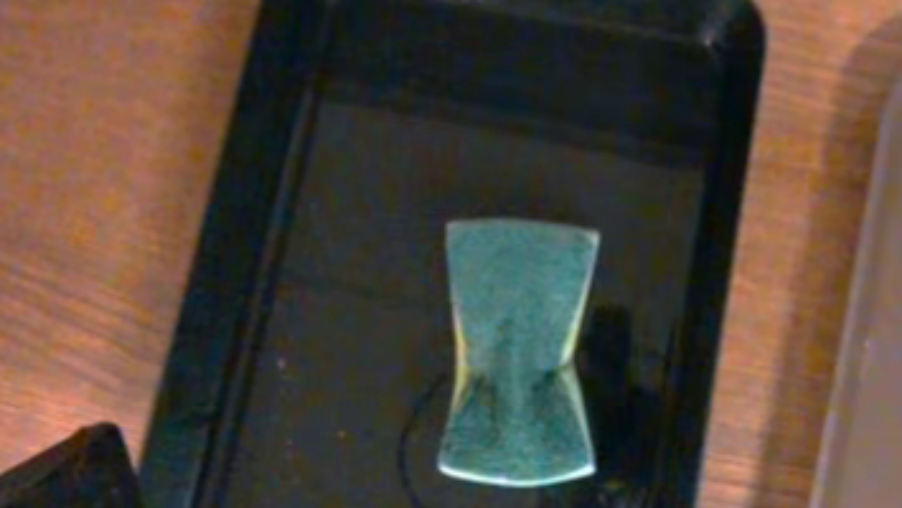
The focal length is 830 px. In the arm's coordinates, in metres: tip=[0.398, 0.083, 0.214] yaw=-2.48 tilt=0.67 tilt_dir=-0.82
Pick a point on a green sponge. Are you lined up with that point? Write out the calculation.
Green sponge: pixel (519, 443)
Where the gripper would land if lowered vertically: (580, 388)
Offset right in the image ≈ -0.022 m
Offset up in the image ≈ -0.018 m
Image right, in the arm's axes = (cos(yaw), sin(yaw)) = (cos(-2.48), sin(-2.48)) = (-0.789, -0.614)
Image up, in the arm's axes = (-sin(yaw), cos(yaw)) = (0.614, -0.789)
Move = offset right * image right + offset up * image up = -0.022 * (-0.789, -0.614) + (-0.018) * (0.614, -0.789) = (0.006, 0.028) m
Goal = tip + move = (0.398, 0.083) + (0.006, 0.028) = (0.404, 0.111) m
Distance to move = sqrt(0.006^2 + 0.028^2) = 0.029 m
Lined up (within 0.02 m)? 0.029 >= 0.02, so no
